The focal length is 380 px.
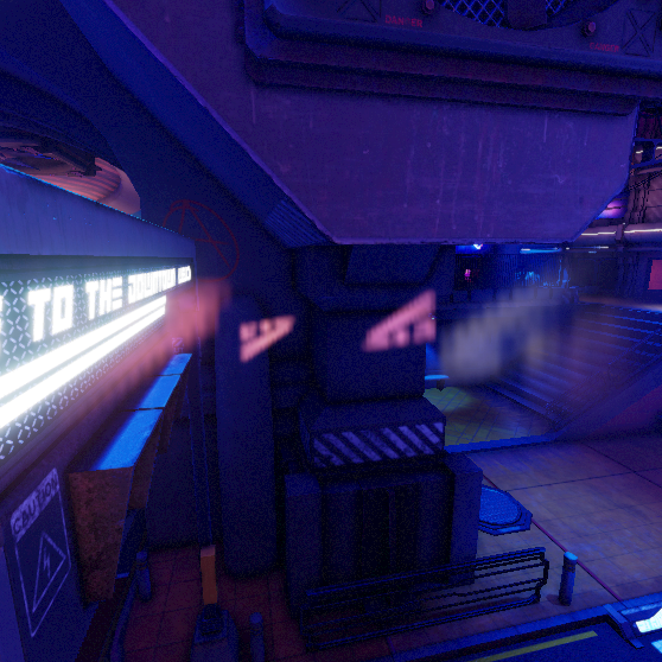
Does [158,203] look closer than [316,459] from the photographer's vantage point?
No

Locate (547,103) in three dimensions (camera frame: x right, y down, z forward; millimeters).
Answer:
(2336, -2456, 4153)

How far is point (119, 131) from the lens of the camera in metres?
7.82

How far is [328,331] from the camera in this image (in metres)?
7.46

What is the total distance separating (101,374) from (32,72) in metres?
9.15

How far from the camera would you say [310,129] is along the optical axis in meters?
3.94

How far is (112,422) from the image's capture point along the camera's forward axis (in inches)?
68.8

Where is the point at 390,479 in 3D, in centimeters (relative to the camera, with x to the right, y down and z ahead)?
(120, 301, 770)

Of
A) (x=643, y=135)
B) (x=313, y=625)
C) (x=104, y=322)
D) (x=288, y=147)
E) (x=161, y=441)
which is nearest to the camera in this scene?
(x=104, y=322)

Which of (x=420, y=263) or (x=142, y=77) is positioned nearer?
(x=142, y=77)

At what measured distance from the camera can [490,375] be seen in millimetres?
21100

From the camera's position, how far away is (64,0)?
16.6ft

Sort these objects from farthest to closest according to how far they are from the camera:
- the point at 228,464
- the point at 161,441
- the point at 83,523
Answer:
the point at 228,464 > the point at 161,441 > the point at 83,523

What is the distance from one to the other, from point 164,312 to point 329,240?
190cm

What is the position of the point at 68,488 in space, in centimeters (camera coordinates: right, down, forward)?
(-94, 56, 134)

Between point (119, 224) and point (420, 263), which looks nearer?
point (119, 224)

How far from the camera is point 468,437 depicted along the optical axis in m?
14.9

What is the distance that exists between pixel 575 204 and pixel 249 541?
28.3 ft

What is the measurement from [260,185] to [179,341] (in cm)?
510

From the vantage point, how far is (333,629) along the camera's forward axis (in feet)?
22.7

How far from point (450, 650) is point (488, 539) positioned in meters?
3.33

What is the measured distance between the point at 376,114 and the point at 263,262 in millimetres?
5384

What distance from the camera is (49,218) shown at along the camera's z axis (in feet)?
4.24
